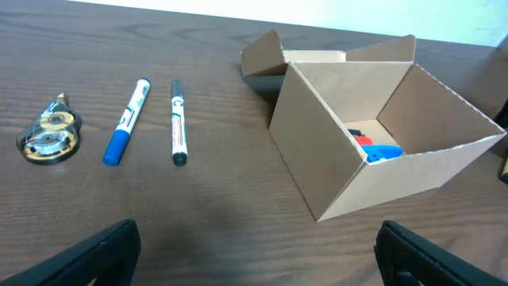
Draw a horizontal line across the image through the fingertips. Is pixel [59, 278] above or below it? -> below
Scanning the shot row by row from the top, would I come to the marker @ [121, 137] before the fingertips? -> yes
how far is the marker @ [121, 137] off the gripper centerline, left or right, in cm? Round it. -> left: 14cm
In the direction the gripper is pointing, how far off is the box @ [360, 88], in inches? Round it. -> 10in
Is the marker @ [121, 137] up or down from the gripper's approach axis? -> down
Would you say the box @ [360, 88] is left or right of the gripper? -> right
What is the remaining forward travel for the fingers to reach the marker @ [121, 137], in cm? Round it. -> 17cm
